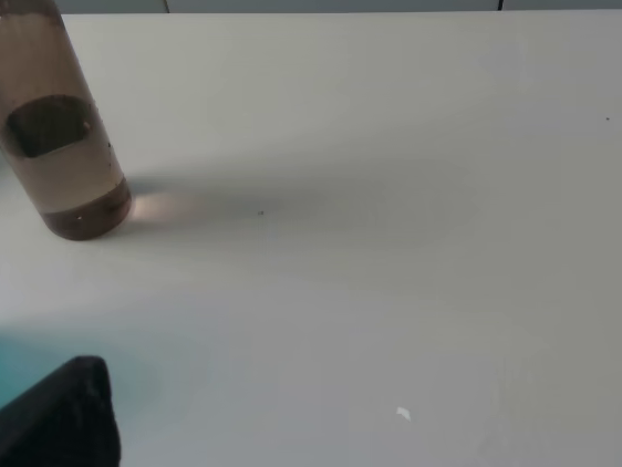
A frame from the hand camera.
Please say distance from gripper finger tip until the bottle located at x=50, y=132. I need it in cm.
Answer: 35.4
